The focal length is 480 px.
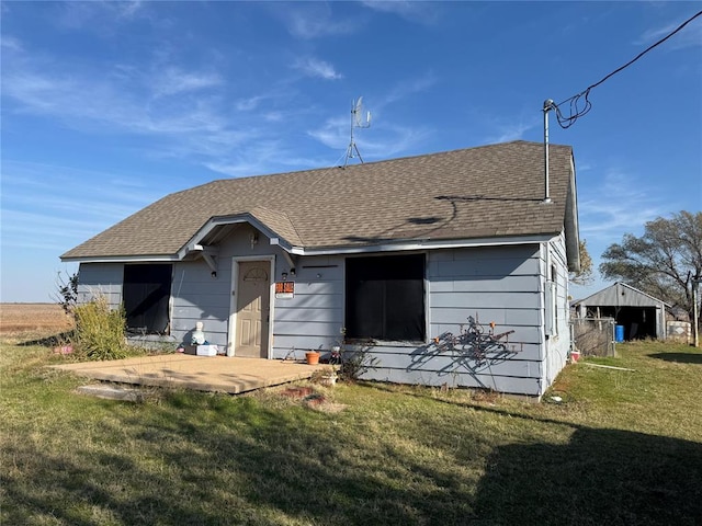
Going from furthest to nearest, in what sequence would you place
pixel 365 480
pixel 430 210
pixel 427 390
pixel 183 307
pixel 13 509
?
pixel 183 307, pixel 430 210, pixel 427 390, pixel 365 480, pixel 13 509

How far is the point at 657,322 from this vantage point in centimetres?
2578

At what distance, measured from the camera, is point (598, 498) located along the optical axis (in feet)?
12.4

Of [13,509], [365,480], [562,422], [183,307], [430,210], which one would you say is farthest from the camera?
[183,307]

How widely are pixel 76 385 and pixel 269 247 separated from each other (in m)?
4.44

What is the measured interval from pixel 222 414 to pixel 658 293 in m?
46.7

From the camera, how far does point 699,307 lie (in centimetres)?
3759

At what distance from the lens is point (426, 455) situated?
15.6ft

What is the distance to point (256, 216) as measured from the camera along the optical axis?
9578 mm

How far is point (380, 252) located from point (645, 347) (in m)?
17.9

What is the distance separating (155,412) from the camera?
6039 millimetres

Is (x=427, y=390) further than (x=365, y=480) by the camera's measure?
Yes

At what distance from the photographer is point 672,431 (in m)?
6.06

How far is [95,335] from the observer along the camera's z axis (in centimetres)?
965

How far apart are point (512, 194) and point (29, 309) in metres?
83.1

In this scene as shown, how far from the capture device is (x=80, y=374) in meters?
7.55

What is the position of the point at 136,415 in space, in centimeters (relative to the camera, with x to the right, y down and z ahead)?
(-265, 189, 589)

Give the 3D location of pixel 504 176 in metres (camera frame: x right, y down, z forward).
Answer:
(3.25, -1.83, 10.12)

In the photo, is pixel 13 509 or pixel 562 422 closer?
pixel 13 509

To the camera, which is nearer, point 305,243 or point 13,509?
point 13,509

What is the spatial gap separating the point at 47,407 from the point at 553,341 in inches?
342

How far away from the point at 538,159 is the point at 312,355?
21.4 ft

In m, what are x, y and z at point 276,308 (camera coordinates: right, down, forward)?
(-1.55, 0.95, 9.98)
